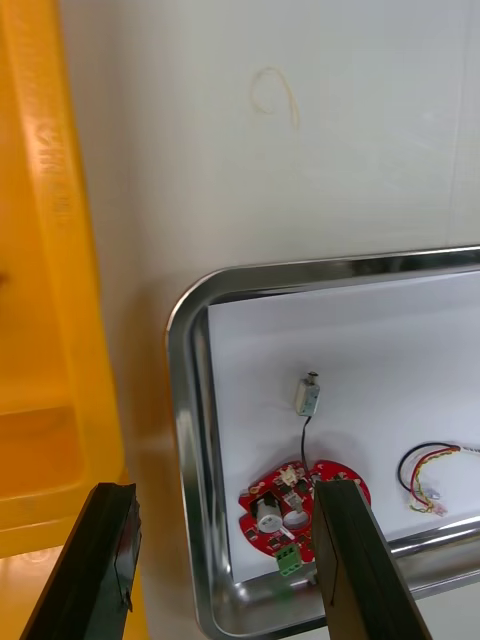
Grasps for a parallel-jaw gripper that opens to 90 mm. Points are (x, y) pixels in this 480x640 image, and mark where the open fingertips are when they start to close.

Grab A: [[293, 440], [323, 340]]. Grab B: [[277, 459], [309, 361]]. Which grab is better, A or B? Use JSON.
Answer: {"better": "A", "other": "blocked"}

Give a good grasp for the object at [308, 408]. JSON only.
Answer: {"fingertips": [[282, 389], [329, 393]]}

